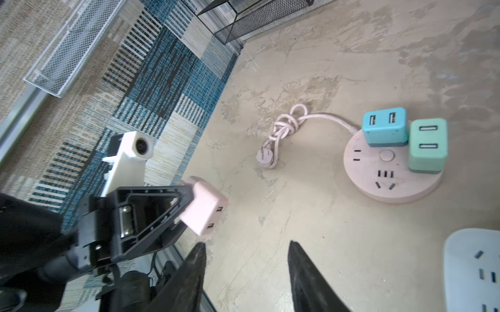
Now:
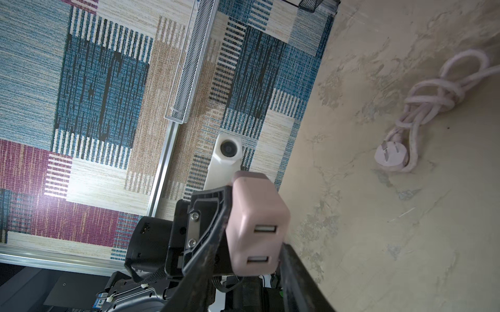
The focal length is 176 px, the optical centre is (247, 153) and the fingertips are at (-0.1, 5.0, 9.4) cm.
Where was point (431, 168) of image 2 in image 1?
[283, 166]
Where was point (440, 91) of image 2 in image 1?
[289, 121]
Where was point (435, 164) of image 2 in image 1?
[285, 163]
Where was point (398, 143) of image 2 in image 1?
[269, 149]
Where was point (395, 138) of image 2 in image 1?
[268, 146]
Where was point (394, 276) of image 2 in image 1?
[260, 236]
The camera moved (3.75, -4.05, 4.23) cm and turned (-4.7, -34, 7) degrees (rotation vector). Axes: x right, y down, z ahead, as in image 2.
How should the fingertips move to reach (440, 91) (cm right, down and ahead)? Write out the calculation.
In image 1: (289, 121)
Lens distortion: small
Without the rotation = (289, 121) rotated by (4.7, 34, -7) degrees = (433, 72)
Shift in y = 72 - 91 = -19 px
Pixels from centre = 72 - 153 = -81 px
Depth = (focal length * move down - pixels from centre * move ahead) / shift = (176 * (-4.05) - (-81) * 4.23) / (-19) = (-712.8 - (-342.63)) / (-19) = -370.17 / (-19) = 19.5 cm
Right of the camera: about 21.4 cm
Down from the camera: about -6.5 cm
From the fingertips = (right, down, depth) - fingertips = (21.4, -6.5, 19.5) - (-0.1, 5.0, 9.4) = (21.5, -11.5, 10.1) cm
Between the fingers? no
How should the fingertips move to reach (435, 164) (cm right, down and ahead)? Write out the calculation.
In image 1: (285, 163)
Lens distortion: small
Without the rotation = (285, 163) rotated by (4.7, 34, -7) degrees = (431, 134)
Shift in y = 134 - 164 = -30 px
Pixels from centre = 134 - 153 = -19 px
Depth = (focal length * move down - pixels from centre * move ahead) / shift = (176 * (-4.05) - (-19) * 4.23) / (-30) = (-712.8 - (-80.37)) / (-30) = -632.43 / (-30) = 21.1 cm
Right of the camera = (x - centre x) * depth / focal length = (435 - 247) * 21.1 / 176 = 22.5 cm
Down from the camera = (y - centre y) * depth / focal length = (164 - 153) * 21.1 / 176 = 1.3 cm
From the fingertips = (right, down, depth) - fingertips = (22.5, 1.3, 21.1) - (-0.1, 5.0, 9.4) = (22.6, -3.7, 11.7) cm
Between the fingers? no
